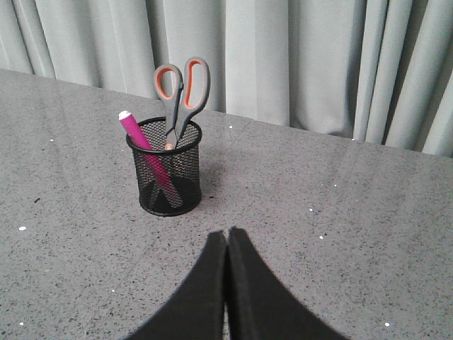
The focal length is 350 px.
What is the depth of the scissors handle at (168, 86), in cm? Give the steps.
Real size: about 6.7 cm
Edge pixels: (163, 64), (176, 118)
Size in pixels = sqrt((176 - 163)^2 + (118 - 64)^2) = 56 px
Depth = focal length * real size / size in pixels = 350 * 6.7 / 56 = 41.9 cm
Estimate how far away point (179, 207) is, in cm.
43.6
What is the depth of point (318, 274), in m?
0.364
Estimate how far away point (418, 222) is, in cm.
43.8
